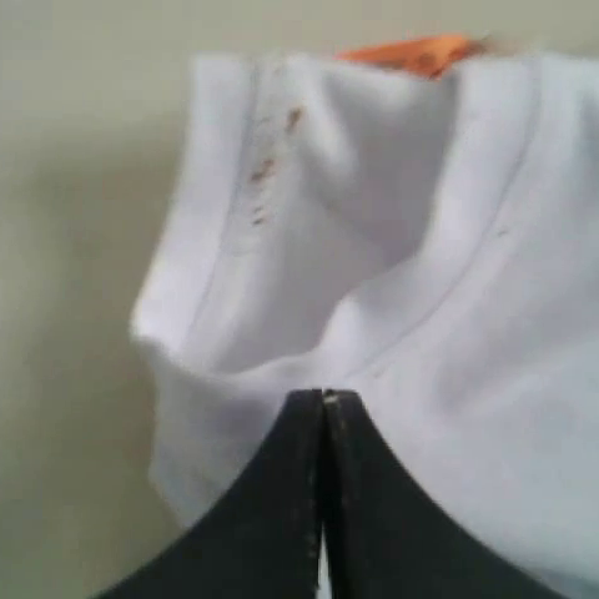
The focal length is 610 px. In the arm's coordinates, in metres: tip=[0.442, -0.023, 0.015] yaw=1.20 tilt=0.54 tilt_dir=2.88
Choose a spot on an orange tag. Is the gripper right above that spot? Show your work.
Orange tag: pixel (416, 53)
Going straight down, the gripper lands at: (336, 422)
Error right in the picture ≈ 0.024 m
Error up in the picture ≈ 0.106 m
Picture right, in the arm's axes = (cos(yaw), sin(yaw)) = (cos(1.20), sin(1.20)) = (0.362, 0.932)
Picture up, in the arm's axes = (-sin(yaw), cos(yaw)) = (-0.932, 0.362)
Move = error right × picture right + error up × picture up = 0.024 × (0.362, 0.932) + 0.106 × (-0.932, 0.362) = (-0.090, 0.061) m
Goal = tip + move = (0.442, -0.023) + (-0.090, 0.061) = (0.352, 0.038) m
Length of the move = √((-0.090)² + 0.061²) = 0.109 m
Lined up (within 0.02 m)? 0.109 ≥ 0.02, so no
